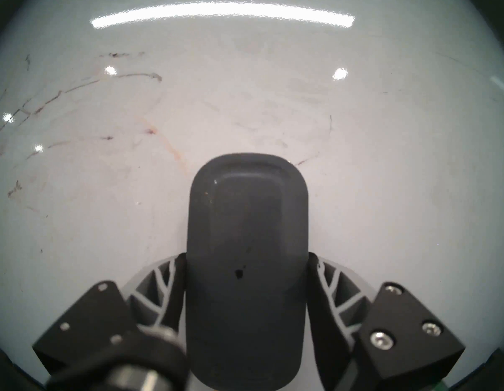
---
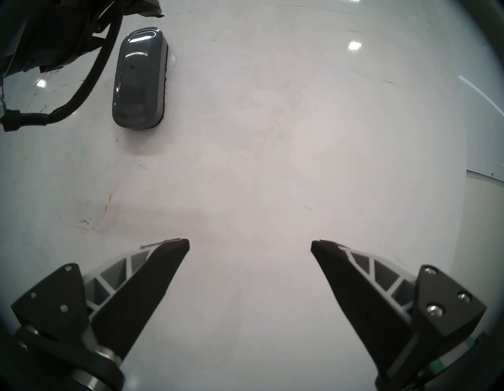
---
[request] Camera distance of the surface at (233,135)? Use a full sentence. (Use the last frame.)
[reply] The surface at (233,135) lies at roughly 9 inches from the camera.
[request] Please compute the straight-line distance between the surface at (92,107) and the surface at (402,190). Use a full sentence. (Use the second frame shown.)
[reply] The distance of the surface at (92,107) from the surface at (402,190) is about 16 inches.
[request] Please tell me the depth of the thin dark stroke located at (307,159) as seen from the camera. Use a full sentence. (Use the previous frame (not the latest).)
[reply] The estimated depth of the thin dark stroke located at (307,159) from the camera is 5 inches.
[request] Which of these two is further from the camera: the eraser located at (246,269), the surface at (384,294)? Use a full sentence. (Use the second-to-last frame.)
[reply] Checking the eraser located at (246,269) against the surface at (384,294), the farther from the camera turns out to be the eraser located at (246,269).
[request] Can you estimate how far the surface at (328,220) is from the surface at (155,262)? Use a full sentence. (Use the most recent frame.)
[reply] Measured in 3D, the distance from the surface at (155,262) to the surface at (328,220) is 7 inches.
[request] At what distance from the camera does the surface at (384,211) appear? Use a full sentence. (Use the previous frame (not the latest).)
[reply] Along the camera's viewing axis, the surface at (384,211) is 5 inches out.
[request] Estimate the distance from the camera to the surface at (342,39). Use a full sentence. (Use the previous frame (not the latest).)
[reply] From where the picture was taken, the surface at (342,39) is about 5 inches away.
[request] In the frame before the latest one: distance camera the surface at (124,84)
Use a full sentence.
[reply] In camera coordinates, the surface at (124,84) has a depth of 5 inches.
